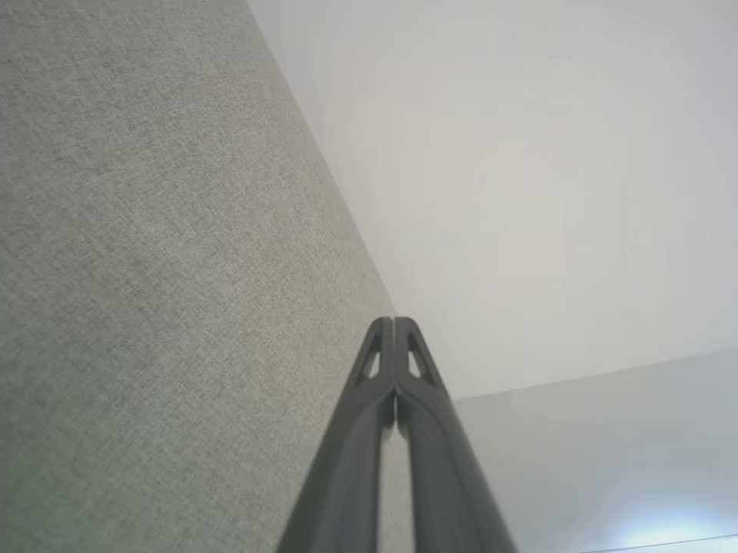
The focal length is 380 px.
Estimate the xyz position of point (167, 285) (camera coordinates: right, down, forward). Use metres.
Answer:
(-0.091, 0.004, 0.177)

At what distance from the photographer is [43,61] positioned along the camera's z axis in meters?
0.152

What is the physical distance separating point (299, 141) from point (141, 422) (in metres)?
0.272

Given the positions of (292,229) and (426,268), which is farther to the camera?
(426,268)

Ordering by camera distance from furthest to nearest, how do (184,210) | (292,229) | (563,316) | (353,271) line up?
1. (563,316)
2. (353,271)
3. (292,229)
4. (184,210)

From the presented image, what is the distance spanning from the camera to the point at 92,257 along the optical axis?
0.151m

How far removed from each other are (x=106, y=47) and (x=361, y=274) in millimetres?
265

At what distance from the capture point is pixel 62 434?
13.1 centimetres

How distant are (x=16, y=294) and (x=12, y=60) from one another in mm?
91

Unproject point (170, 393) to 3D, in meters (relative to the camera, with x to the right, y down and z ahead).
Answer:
(-0.084, 0.050, 0.166)

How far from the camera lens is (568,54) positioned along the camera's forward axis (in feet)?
1.501

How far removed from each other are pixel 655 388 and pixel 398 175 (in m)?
0.681

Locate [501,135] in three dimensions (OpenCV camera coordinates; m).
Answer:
(0.200, -0.215, 0.551)

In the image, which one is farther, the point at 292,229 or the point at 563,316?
the point at 563,316

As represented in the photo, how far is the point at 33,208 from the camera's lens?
5.37 inches

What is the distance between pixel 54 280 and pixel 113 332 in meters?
0.027

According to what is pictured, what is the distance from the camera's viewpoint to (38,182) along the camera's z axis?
0.140 metres

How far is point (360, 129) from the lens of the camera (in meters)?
0.583

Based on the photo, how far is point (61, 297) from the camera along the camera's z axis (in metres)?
0.138

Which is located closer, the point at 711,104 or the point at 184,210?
the point at 184,210

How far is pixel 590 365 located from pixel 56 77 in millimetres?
880

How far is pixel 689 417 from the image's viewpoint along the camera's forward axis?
2.375ft

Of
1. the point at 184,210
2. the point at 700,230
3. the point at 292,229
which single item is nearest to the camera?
the point at 184,210
